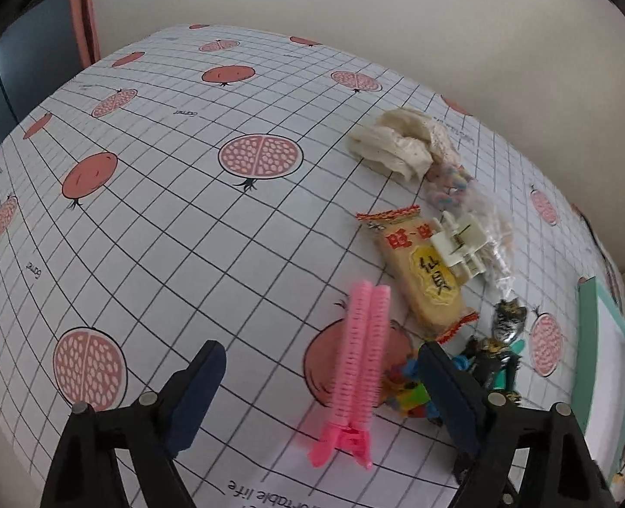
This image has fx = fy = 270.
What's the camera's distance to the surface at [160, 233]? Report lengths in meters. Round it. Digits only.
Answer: 0.17
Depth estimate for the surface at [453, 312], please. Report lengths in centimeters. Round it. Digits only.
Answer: 15
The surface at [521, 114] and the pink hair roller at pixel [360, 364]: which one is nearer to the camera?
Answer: pink hair roller at pixel [360, 364]
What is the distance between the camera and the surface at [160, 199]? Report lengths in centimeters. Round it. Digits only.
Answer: 18
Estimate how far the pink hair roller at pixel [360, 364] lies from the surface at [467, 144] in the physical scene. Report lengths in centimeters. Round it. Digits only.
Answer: 31
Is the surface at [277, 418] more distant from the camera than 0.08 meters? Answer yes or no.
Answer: yes
